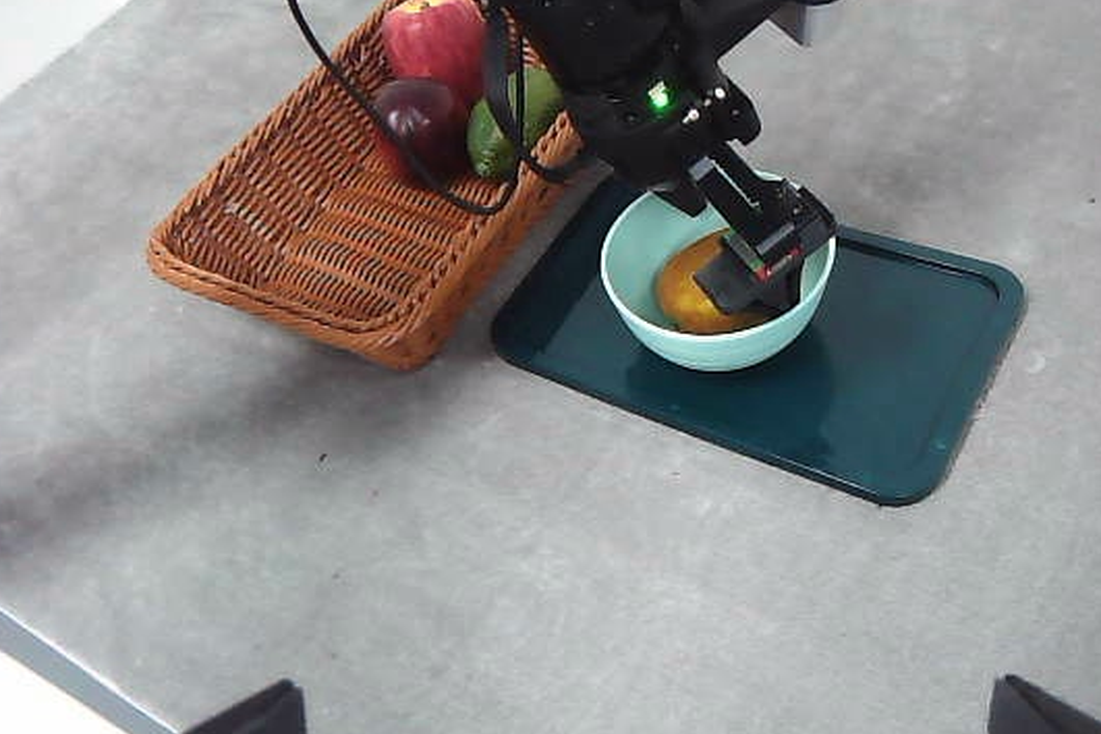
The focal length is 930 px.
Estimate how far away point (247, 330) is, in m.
0.570
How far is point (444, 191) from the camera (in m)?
0.572
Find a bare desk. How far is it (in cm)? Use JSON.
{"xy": [633, 612], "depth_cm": 43.9}
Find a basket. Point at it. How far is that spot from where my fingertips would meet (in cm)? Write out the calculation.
Where the fingertips would meet: pixel (654, 709), depth ≈ 12.3 cm
Basket: pixel (322, 239), depth ≈ 58.9 cm
Ahead = object depth − fingertip depth = 58.9 − 12.3 = 46.6 cm
Right of the fingertips ≈ -20.5 cm
Down from the fingertips ≈ -18.4 cm
Straight-line distance = √(ahead² + right² + down²) = √(46.6² + (-20.5)² + (-18.4)²) = 54.1 cm
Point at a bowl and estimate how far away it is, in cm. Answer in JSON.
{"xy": [641, 301], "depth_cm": 49.3}
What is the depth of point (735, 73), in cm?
63.9
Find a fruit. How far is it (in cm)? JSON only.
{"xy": [691, 297], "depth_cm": 48.0}
